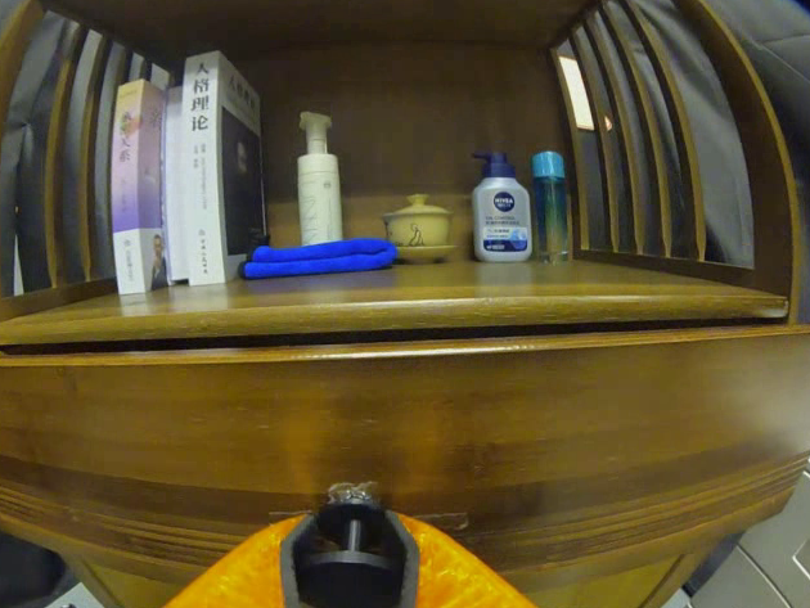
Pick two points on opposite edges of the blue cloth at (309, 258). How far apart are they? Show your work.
Real size ≈ 13.2 cm
Edges: (245, 263), (395, 252)
Apparent size = sqrt((395 - 245)^2 + (263 - 252)^2) = 150 px
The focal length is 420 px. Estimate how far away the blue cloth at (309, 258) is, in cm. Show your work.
Distance = focal length * real size / apparent size = 420 * 13.2 / 150 = 37.0 cm
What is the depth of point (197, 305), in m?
0.213
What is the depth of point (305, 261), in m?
0.354
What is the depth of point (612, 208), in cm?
37.3
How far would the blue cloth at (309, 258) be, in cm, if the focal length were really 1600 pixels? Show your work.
Distance = focal length * real size / apparent size = 1600 * 13.2 / 150 = 140.8 cm
